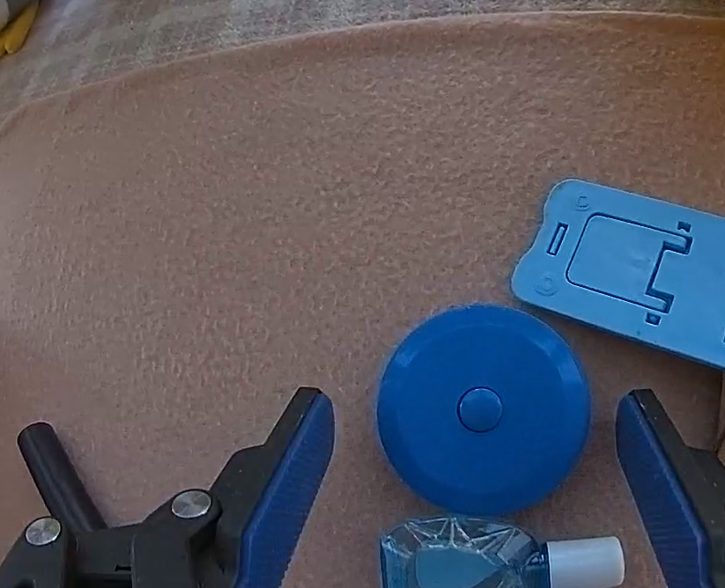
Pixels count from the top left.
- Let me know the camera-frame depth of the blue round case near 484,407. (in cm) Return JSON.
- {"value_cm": 11.9}
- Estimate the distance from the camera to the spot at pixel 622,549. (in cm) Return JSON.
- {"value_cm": 10.4}
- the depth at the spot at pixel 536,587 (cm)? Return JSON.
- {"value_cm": 10.6}
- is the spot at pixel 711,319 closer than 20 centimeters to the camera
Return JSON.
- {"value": true}
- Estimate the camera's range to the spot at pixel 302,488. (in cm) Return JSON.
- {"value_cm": 10.2}
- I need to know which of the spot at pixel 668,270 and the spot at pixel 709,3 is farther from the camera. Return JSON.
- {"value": "spot at pixel 709,3"}
